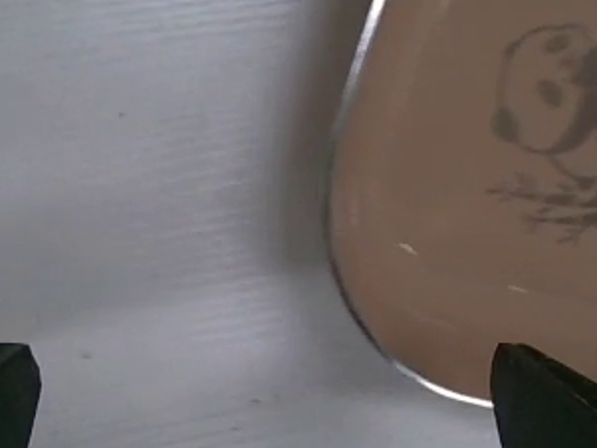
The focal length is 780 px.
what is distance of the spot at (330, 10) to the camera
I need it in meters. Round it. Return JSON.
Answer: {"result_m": 0.19}
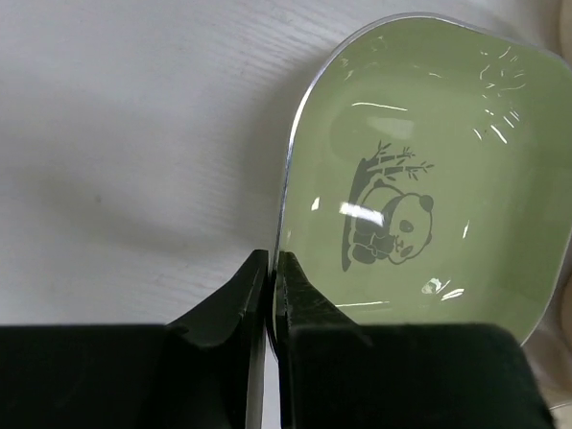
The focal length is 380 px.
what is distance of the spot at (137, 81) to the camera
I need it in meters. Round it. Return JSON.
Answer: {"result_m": 0.14}
